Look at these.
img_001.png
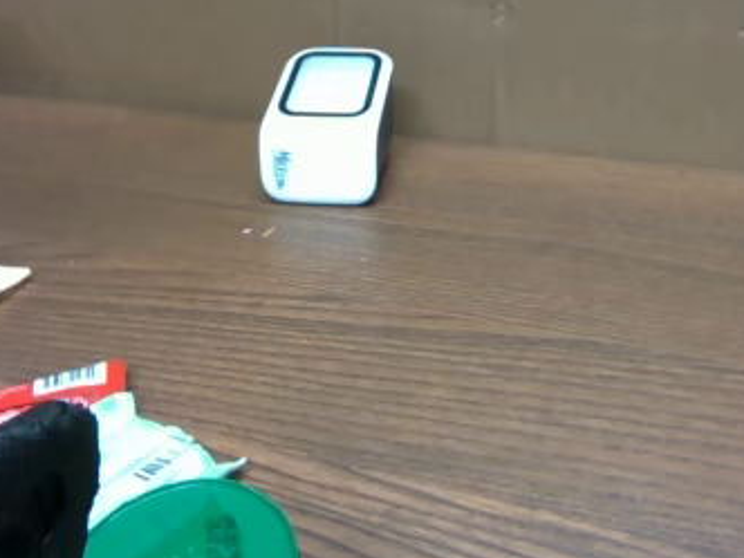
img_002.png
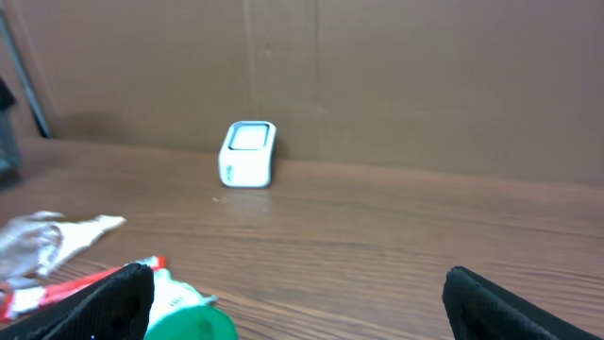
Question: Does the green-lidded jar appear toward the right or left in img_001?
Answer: left

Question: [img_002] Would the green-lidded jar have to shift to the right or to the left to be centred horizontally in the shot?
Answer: right

